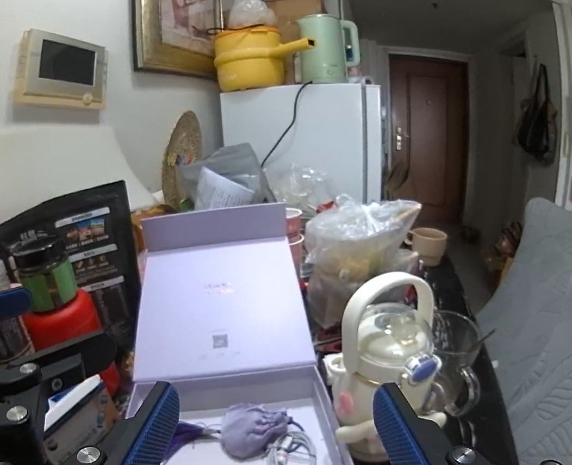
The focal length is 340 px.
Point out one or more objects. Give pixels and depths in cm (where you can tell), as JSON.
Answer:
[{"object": "glass mug", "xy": [455, 354]}, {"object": "purple drawstring pouch", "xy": [249, 431], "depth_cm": 29.8}, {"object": "coiled white cable", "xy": [292, 460]}, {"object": "white kettle-shaped bottle", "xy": [386, 354], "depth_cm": 25.0}]

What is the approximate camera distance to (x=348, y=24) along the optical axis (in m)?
0.96

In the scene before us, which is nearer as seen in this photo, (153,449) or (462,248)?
(153,449)

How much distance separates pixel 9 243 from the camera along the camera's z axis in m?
0.38

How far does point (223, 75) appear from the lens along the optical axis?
994 mm

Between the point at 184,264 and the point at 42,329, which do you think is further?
the point at 184,264

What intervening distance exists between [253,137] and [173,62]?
0.35 meters

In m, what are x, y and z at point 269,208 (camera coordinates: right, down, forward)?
(-0.024, -0.037, 0.508)

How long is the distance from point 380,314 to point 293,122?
838 mm

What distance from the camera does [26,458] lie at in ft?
0.19

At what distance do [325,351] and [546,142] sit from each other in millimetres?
1981

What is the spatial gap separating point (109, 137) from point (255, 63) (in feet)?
1.68

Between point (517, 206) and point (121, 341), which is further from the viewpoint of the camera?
point (517, 206)

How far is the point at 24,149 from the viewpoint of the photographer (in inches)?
17.74

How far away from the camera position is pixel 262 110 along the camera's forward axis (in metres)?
1.02

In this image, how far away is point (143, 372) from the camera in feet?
1.14

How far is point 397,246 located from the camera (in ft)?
1.64

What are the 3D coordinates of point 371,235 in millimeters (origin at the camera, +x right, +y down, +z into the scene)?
(121, 2, 468)
